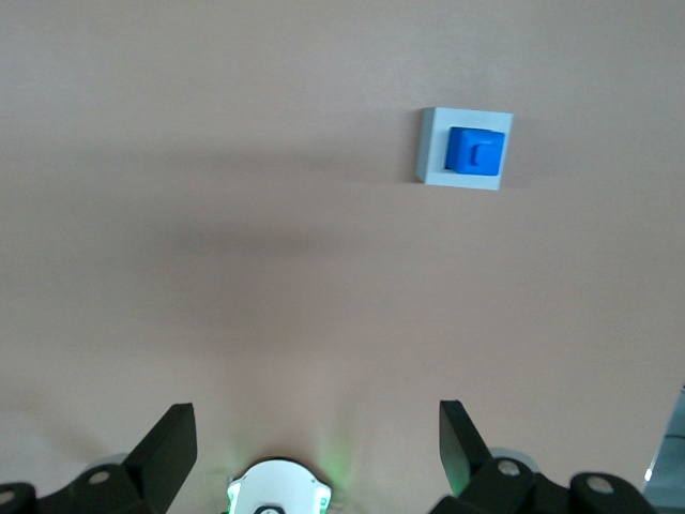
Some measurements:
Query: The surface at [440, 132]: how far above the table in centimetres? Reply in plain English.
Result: The surface at [440, 132] is 7.8 cm above the table.
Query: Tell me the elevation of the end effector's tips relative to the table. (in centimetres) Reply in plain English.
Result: To bring its tips level with the table, the hand must descend 45.3 cm.
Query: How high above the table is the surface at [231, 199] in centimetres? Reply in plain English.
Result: Measured up from the table, the surface at [231, 199] is at 0.0 cm.
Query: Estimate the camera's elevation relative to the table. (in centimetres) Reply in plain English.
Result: The camera is 58.2 cm above the table.
